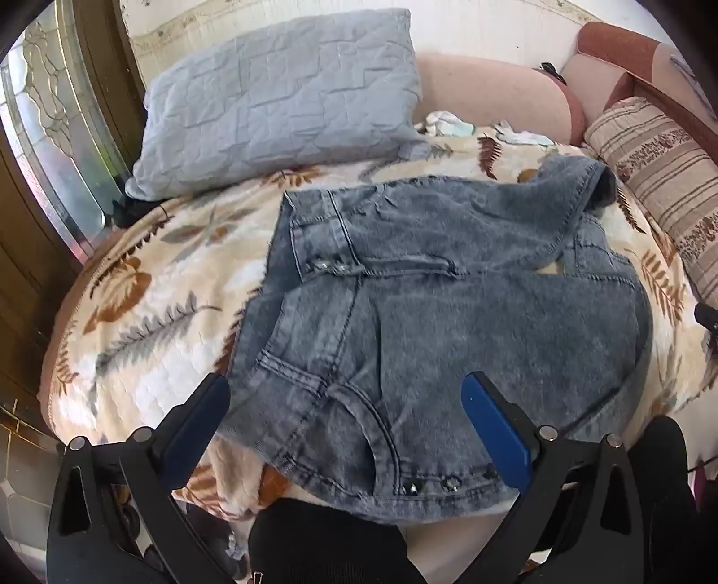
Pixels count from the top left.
(1) the spot at pixel (392,291) vs the spot at pixel (135,280), which is further away
Solution: The spot at pixel (135,280).
(2) the spot at pixel (344,409) vs the spot at pixel (506,206), which is further away
Solution: The spot at pixel (506,206).
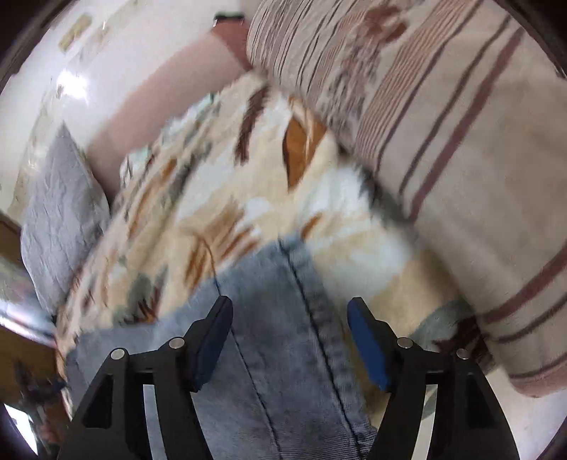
(3) the spot at pixel (197,288) vs the spot at pixel (382,327), which is further away
Solution: The spot at pixel (197,288).
(4) the spot at pixel (416,313) vs the spot at pixel (135,130), which is further away
Solution: The spot at pixel (135,130).
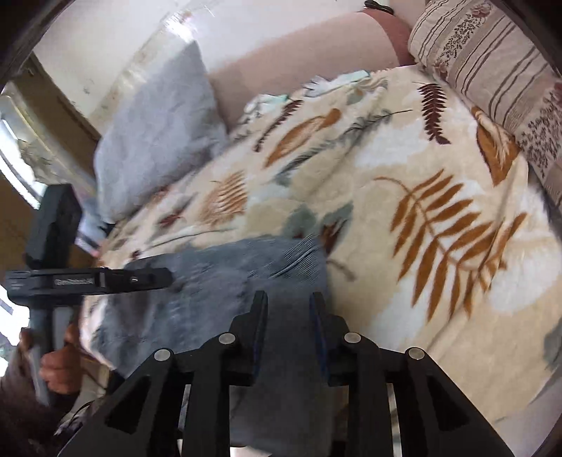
(5) the spot at pixel (110,228) vs the spot at pixel (134,184), which is further away
Solution: The spot at pixel (110,228).
(6) the spot at pixel (337,230) vs the spot at pixel (233,128), which is further away
Solution: The spot at pixel (233,128).
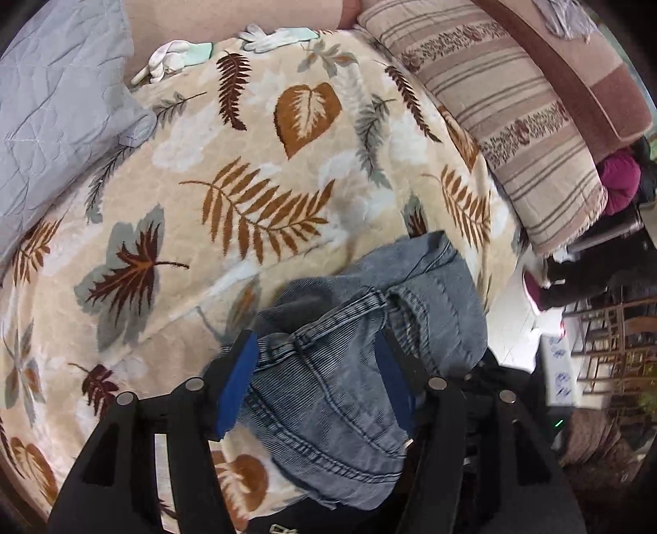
(7) the spot at pixel (322,294) vs the spot at pixel (225,109), which is further away
Solution: The spot at pixel (225,109).
